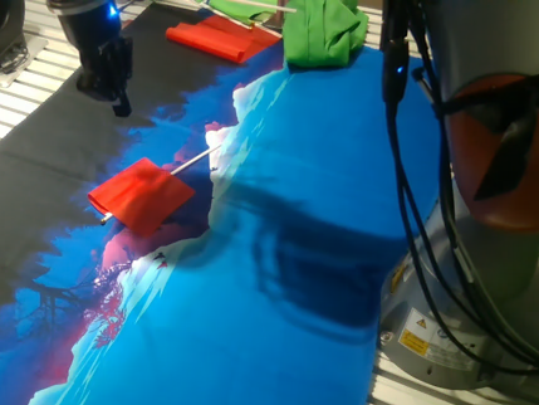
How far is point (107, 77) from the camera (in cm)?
78.0
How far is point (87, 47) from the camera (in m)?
0.722
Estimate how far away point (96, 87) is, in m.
0.743
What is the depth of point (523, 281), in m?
0.639
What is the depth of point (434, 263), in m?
0.678
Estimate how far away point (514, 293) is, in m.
0.641
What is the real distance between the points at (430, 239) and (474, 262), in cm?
5.7
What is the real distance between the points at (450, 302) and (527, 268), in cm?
8.8
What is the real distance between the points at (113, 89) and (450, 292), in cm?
49.6
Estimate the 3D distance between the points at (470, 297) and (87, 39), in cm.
54.6
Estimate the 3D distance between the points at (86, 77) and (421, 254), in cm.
47.1
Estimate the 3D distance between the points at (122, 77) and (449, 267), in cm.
48.6
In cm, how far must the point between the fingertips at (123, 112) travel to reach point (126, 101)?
1.9
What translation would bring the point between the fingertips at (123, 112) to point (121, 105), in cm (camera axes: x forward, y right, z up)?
-2.5, 0.0, 0.6
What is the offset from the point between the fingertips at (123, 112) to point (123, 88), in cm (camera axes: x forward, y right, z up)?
-2.3, 0.3, 2.9
